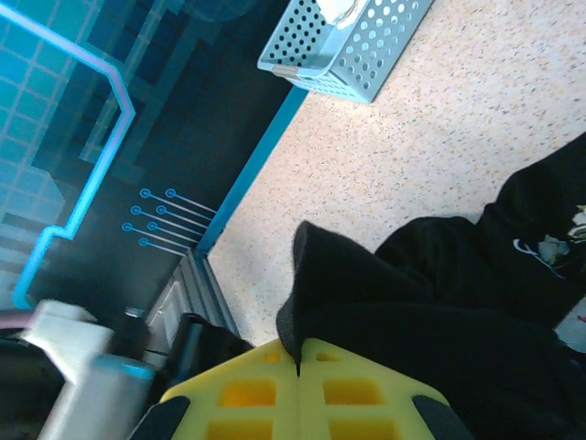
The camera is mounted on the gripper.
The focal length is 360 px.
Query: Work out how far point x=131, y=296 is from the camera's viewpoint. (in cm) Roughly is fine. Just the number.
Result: 72
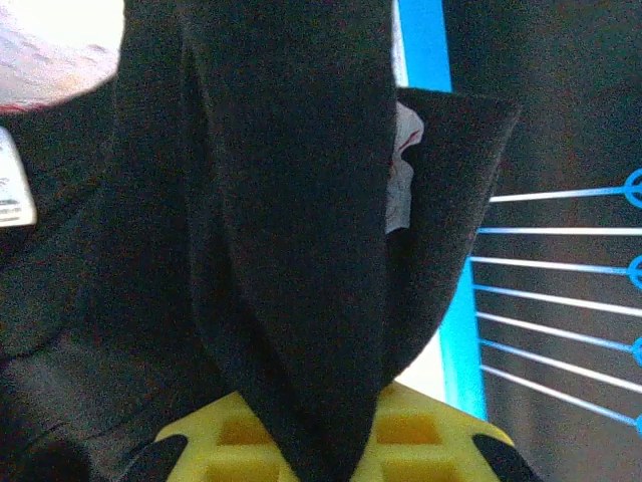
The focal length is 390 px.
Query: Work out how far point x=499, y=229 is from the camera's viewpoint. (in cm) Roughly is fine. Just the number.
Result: 23
